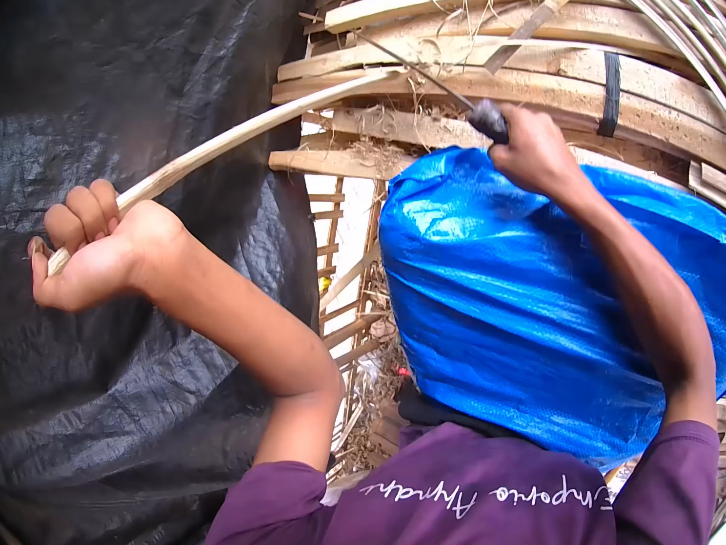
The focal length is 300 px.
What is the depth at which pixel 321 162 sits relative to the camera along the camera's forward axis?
583 mm

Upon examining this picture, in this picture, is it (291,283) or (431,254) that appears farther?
(291,283)

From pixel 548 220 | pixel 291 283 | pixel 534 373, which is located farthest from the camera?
pixel 291 283

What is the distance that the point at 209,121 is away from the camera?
349mm

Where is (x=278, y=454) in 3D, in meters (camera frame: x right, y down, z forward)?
(-0.081, 0.169, 0.235)

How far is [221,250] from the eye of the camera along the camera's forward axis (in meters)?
0.559

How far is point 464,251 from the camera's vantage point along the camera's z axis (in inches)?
11.70

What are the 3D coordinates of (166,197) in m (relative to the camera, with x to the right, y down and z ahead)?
(-0.286, -0.107, 0.356)

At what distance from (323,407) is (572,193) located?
30.8cm

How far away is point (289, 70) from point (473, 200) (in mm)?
511

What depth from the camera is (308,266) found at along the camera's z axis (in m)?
0.739

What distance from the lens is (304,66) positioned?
51.5 cm

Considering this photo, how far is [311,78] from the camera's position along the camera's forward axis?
0.532 m

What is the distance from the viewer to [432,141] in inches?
17.30

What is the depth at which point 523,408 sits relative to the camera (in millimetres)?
329

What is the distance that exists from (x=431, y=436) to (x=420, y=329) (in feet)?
0.530

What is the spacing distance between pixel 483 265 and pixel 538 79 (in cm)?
27.5

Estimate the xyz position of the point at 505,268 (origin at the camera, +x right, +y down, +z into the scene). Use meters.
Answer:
(0.147, -0.004, 0.284)

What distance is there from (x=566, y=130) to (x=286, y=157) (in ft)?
1.887

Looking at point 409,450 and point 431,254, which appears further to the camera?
point 409,450

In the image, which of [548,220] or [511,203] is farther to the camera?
[511,203]

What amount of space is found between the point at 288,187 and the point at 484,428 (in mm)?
664

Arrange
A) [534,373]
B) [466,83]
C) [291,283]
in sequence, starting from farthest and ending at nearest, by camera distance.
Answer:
1. [291,283]
2. [466,83]
3. [534,373]
